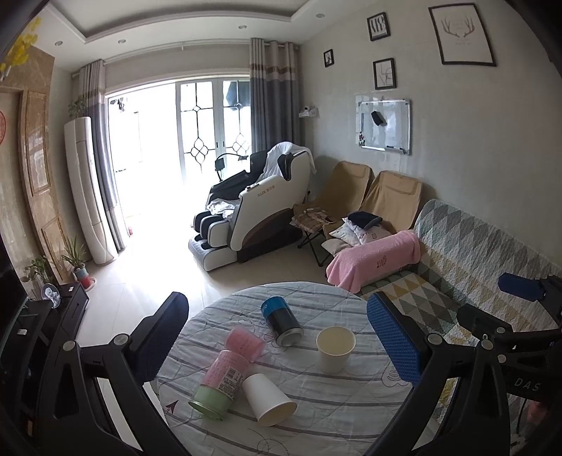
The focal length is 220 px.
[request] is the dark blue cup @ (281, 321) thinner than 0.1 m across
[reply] Yep
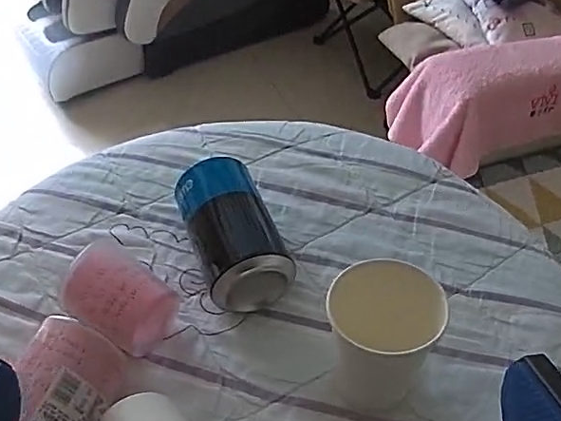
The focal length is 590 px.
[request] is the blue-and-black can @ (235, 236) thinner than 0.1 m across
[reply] Yep
